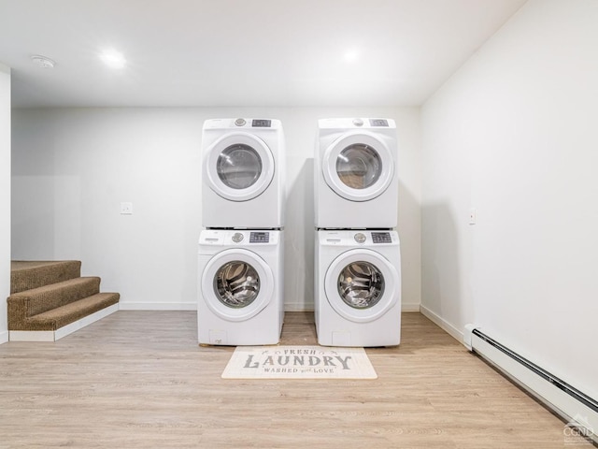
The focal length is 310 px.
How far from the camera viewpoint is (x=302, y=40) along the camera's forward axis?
212 centimetres

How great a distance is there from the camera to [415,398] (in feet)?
5.52

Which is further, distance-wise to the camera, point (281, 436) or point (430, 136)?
point (430, 136)

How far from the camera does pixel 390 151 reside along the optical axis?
2.34m

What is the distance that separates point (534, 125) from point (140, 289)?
12.1 feet

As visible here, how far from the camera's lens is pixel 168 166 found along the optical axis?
339cm

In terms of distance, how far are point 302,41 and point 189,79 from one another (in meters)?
1.13

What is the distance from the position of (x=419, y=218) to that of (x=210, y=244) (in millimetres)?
2262

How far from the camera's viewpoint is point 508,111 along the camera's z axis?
6.33 feet

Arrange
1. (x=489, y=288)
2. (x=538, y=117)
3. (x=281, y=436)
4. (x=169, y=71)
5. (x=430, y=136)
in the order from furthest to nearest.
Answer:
(x=430, y=136) > (x=169, y=71) > (x=489, y=288) > (x=538, y=117) > (x=281, y=436)

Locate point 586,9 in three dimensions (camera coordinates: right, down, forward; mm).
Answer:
(1296, -968, 1397)

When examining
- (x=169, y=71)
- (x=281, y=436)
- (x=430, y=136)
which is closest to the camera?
(x=281, y=436)

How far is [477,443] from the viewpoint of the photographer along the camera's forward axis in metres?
1.34

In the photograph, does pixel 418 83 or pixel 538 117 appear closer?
pixel 538 117

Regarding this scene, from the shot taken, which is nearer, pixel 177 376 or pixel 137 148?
pixel 177 376

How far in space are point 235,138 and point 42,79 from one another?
75.2 inches

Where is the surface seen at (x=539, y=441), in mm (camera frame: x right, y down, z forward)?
(1052, 946, 1354)

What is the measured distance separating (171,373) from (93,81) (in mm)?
2564

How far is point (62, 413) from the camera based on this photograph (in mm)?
1550

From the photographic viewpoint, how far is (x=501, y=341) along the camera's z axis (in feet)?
6.48

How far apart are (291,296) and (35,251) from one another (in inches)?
114

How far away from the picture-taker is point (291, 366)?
204cm

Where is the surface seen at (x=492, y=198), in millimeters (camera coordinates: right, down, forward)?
(1305, -173, 2084)
